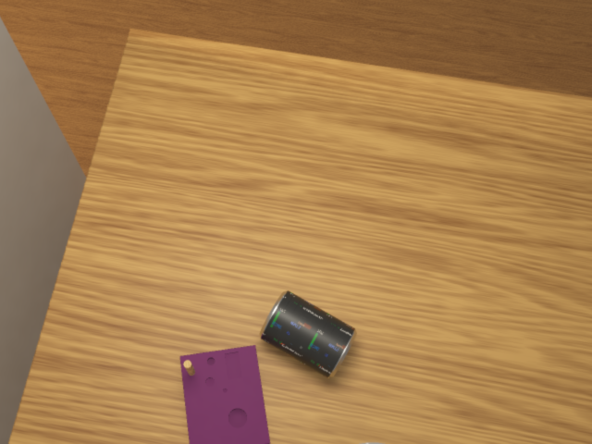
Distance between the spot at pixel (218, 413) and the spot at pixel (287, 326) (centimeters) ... 14.8
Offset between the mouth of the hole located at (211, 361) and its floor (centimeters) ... 0.6
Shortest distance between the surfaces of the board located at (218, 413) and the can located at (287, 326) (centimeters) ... 1.5
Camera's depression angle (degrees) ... 68
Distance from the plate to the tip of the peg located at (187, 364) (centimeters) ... 6.7
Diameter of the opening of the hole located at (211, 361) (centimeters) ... 1.1
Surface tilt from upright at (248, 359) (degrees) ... 90
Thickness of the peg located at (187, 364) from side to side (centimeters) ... 0.9
